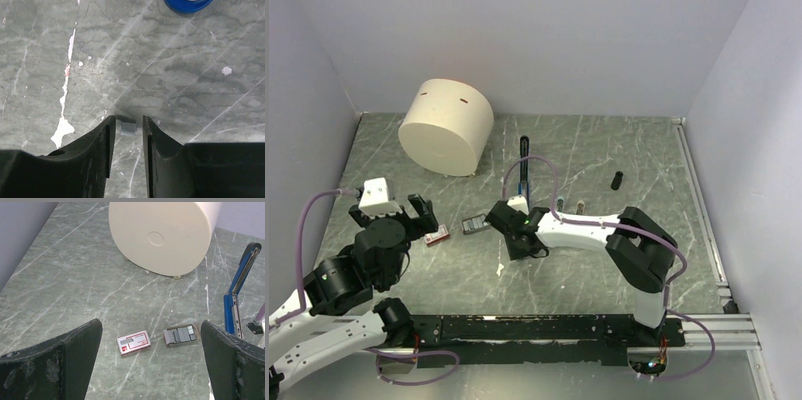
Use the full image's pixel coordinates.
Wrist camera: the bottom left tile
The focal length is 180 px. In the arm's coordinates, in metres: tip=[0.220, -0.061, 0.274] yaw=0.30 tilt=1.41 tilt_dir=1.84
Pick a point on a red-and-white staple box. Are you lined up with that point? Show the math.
Red-and-white staple box: pixel (134, 343)
Spot straight below the gripper: (129, 371)
Gap right in the picture ≈ 0.003 m
Gap up in the picture ≈ 0.058 m
Picture right, in the arm's axes = (cos(yaw), sin(yaw)) = (cos(0.30), sin(0.30)) = (0.955, 0.296)
Picture up, in the arm's axes = (-sin(yaw), cos(yaw)) = (-0.296, 0.955)
Move = gap right × picture right + gap up × picture up = 0.003 × (0.955, 0.296) + 0.058 × (-0.296, 0.955) = (-0.014, 0.056) m
New position = tip + move = (0.220, -0.061) + (-0.014, 0.056) = (0.206, -0.005) m
Distance to move = √((-0.014)² + 0.056²) = 0.058 m
Lined up (within 0.02 m)? 0.058 ≥ 0.02, so no
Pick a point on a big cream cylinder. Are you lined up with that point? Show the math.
Big cream cylinder: pixel (161, 235)
Spot straight below the gripper: (129, 371)
Gap right in the picture ≈ 0.033 m
Gap up in the picture ≈ 0.252 m
Picture right, in the arm's axes = (cos(yaw), sin(yaw)) = (cos(0.30), sin(0.30)) = (0.955, 0.296)
Picture up, in the arm's axes = (-sin(yaw), cos(yaw)) = (-0.296, 0.955)
Move = gap right × picture right + gap up × picture up = 0.033 × (0.955, 0.296) + 0.252 × (-0.296, 0.955) = (-0.043, 0.250) m
New position = tip + move = (0.220, -0.061) + (-0.043, 0.250) = (0.177, 0.189) m
Distance to move = √((-0.043)² + 0.250²) = 0.254 m
Lined up (within 0.02 m)? 0.254 ≥ 0.02, so no
